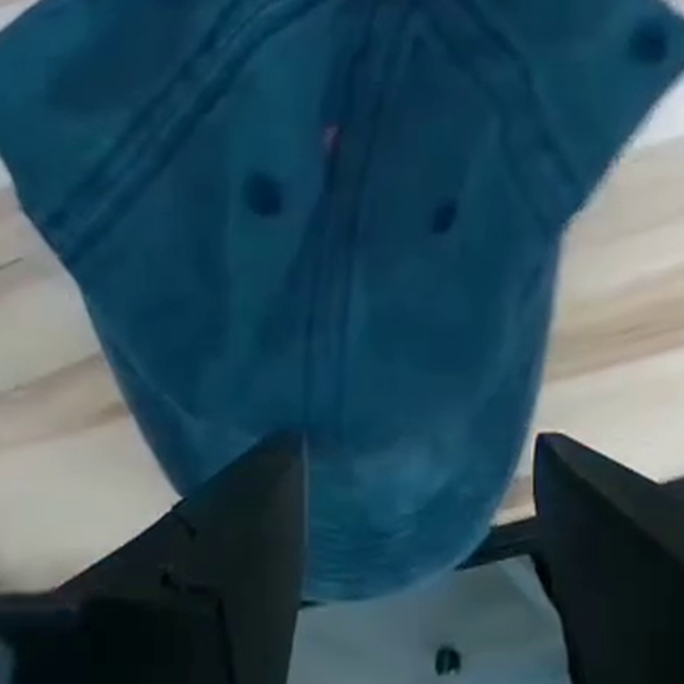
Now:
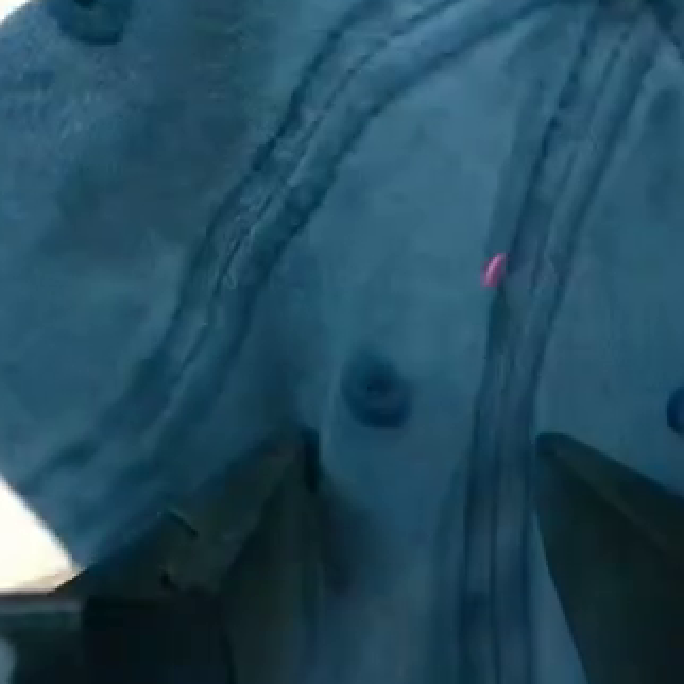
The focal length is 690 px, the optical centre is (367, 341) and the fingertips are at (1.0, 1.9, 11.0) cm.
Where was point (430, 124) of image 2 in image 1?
[291, 48]
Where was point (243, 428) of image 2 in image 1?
[166, 223]
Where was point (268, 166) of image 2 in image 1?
[191, 71]
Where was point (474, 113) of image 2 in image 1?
[316, 44]
